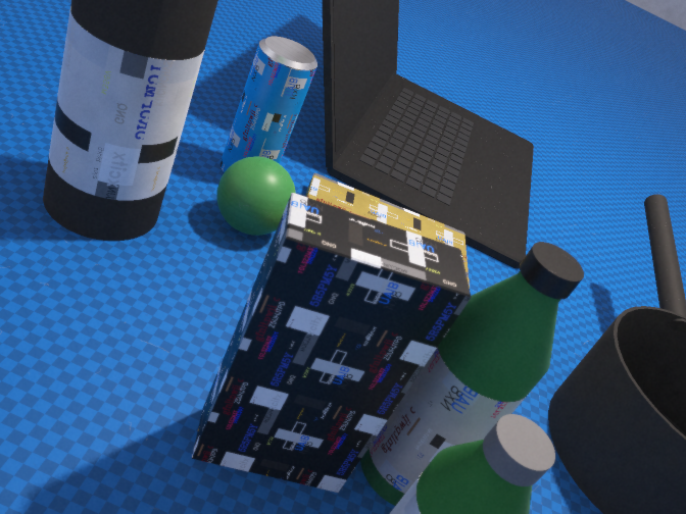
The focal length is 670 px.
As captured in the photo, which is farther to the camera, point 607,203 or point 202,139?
point 607,203

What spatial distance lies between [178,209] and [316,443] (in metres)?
0.268

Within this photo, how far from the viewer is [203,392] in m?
0.442

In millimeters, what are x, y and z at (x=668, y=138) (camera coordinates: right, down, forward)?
(646, -236, 1332)

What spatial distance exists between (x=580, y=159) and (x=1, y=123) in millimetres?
812

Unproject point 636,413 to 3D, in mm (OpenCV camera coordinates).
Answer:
(202, 108, 463)

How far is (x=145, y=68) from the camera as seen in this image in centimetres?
43.1

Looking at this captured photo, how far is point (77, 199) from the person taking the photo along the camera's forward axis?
49.1cm

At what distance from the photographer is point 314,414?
1.233 feet

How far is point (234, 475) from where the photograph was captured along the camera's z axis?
405mm

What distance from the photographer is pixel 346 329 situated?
336 millimetres

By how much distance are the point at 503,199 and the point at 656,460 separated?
40.7 cm

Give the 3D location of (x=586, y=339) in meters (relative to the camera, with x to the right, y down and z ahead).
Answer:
(0.241, 0.081, 0.665)

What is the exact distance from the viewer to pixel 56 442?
379 mm

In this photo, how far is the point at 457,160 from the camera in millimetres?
837

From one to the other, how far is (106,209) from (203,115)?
24.5 cm

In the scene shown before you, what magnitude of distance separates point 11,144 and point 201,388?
27.8 centimetres

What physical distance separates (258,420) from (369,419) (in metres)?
0.062

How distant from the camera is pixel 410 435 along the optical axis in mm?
402
